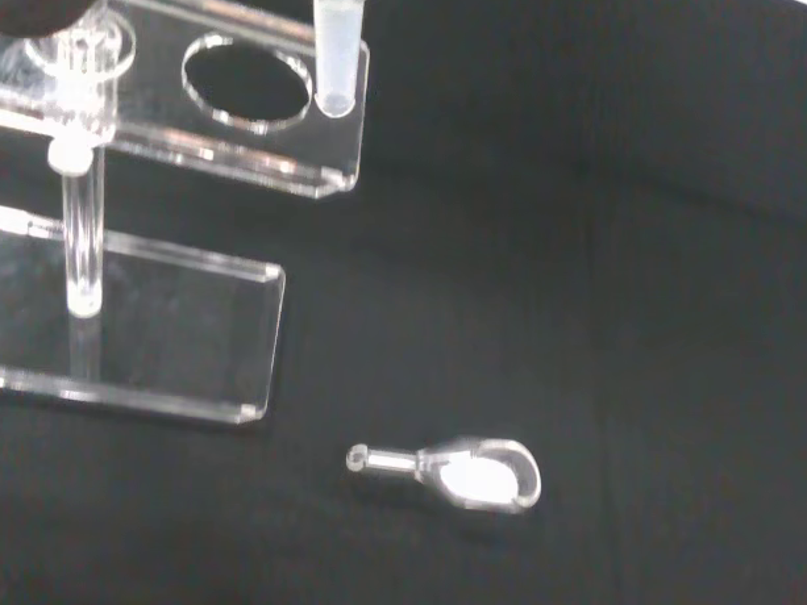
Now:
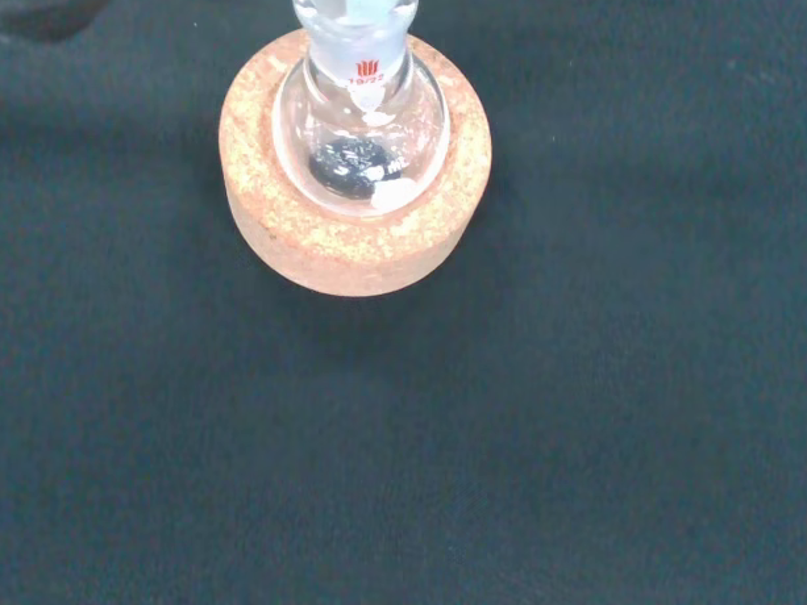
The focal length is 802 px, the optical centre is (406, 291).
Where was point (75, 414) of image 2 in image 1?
out of view
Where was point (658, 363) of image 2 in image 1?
out of view
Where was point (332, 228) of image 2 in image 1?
out of view
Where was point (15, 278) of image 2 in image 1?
out of view
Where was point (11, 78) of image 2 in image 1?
out of view
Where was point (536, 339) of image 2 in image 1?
out of view
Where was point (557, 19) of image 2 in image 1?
[296, 586]
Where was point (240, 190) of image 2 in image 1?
out of view
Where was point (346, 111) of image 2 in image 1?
out of view
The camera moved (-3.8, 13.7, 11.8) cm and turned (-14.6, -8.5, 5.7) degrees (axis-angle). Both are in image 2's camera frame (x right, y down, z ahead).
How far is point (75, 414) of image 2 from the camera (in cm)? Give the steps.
In image 1: out of view, so can't triangulate
Estimated depth: about 22.2 cm
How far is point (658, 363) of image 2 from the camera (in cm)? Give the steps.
In image 1: out of view, so can't triangulate
Estimated depth: about 25.1 cm
